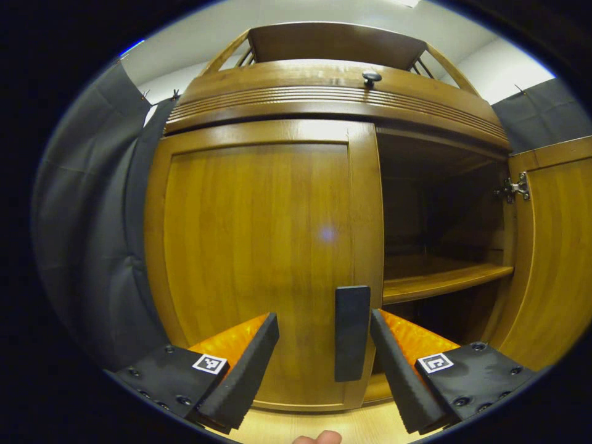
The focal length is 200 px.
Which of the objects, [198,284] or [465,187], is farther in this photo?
[465,187]

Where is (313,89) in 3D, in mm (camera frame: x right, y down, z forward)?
(14, -189, 194)

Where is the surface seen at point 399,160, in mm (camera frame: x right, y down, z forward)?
(177, -125, 293)

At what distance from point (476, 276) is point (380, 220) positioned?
0.185m

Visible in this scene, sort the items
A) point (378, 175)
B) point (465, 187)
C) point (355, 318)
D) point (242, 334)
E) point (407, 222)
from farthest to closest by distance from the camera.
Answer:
point (407, 222), point (465, 187), point (378, 175), point (355, 318), point (242, 334)

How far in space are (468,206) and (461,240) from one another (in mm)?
89

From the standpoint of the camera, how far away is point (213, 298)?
0.627 ft

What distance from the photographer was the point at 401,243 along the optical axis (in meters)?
0.499

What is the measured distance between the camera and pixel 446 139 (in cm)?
18.5

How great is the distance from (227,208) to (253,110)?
0.132 meters

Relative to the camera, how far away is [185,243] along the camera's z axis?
192 mm

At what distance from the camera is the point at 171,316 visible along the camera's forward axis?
187 millimetres

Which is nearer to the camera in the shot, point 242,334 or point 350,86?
point 242,334

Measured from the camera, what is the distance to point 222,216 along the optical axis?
0.628 feet

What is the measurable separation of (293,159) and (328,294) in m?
0.159

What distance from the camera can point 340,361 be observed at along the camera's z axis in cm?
14.7

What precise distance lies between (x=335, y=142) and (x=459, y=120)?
20.4 centimetres

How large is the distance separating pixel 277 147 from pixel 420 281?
0.849 ft

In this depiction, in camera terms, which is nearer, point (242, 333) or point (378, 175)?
point (242, 333)

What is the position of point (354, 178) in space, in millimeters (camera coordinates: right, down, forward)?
(57, -49, 185)

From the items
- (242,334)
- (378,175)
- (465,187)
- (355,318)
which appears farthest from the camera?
(465,187)

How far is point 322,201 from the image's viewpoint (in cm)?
18.7

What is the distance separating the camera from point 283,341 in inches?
7.38
